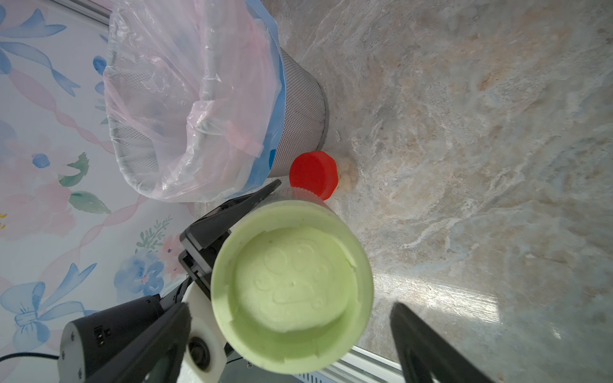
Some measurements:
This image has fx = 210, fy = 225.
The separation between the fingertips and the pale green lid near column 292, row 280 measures 1.4 cm.
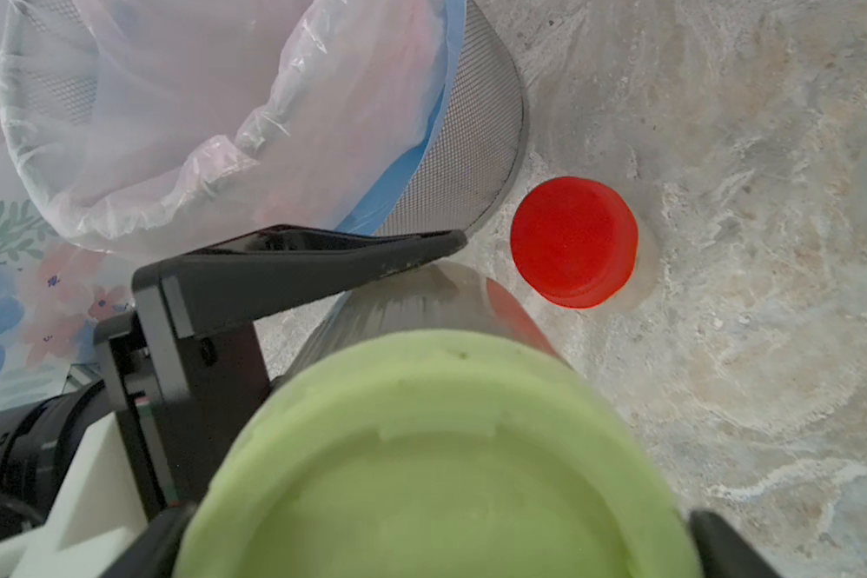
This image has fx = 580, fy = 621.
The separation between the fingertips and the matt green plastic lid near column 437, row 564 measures 1.7 cm.
